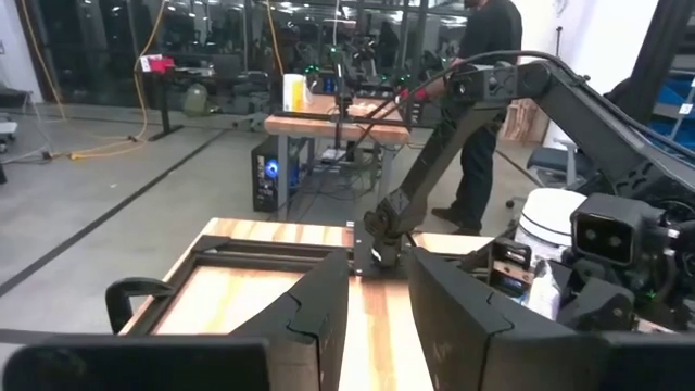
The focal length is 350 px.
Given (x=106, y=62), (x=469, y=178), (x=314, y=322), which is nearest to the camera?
(x=314, y=322)

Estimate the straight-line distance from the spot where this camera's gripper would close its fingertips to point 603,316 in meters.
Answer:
0.248

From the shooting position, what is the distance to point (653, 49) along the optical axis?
1.687 feet

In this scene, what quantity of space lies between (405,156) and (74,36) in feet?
14.456

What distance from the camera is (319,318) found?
6.3cm

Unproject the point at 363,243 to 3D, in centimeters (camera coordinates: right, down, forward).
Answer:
(2.8, 9.4, 74.0)

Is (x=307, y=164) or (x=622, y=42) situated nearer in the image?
(x=307, y=164)

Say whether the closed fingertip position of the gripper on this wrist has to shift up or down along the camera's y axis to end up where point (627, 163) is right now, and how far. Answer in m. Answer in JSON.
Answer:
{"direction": "up", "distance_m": 0.053}

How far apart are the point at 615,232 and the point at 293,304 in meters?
0.301

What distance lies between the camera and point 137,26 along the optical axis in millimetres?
4208

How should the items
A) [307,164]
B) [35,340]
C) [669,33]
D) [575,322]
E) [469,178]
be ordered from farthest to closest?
[307,164]
[469,178]
[35,340]
[669,33]
[575,322]

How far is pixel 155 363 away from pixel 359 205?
256.3 cm

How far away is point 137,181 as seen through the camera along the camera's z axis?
10.160 feet

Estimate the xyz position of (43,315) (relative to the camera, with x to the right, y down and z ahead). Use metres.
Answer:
(-1.451, 0.554, 1.652)

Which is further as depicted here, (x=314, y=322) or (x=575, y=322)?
(x=575, y=322)

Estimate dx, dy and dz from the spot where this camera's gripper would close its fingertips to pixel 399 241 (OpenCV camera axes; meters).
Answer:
(0.082, 0.061, 0.550)

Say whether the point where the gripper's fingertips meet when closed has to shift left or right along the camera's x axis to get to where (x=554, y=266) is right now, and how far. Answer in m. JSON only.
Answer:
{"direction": "right", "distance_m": 0.166}

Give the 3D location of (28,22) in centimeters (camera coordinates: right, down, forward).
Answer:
(-390.6, -214.9, 425.1)

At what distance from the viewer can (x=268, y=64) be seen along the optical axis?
4317mm

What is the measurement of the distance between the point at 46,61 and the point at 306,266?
225.05 inches

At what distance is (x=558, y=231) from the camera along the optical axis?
1.683 ft

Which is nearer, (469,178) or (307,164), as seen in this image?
(469,178)

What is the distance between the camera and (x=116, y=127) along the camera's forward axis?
4.443 m

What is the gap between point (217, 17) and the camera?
418.0cm

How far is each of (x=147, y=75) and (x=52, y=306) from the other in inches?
123.57

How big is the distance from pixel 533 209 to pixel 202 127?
195.57 inches

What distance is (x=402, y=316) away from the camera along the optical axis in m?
0.585
